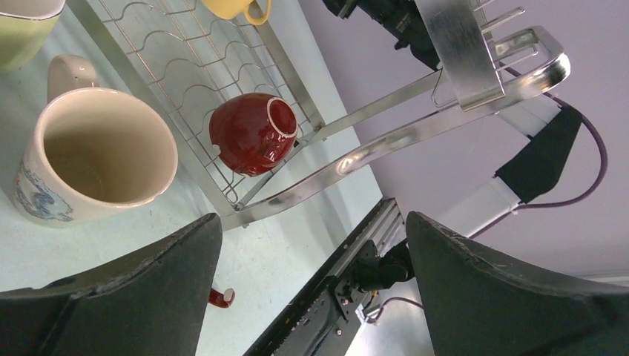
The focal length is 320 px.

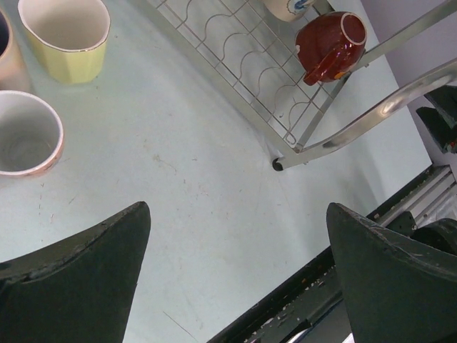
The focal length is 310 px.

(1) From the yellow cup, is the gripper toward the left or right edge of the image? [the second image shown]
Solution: right
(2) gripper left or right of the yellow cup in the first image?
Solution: right
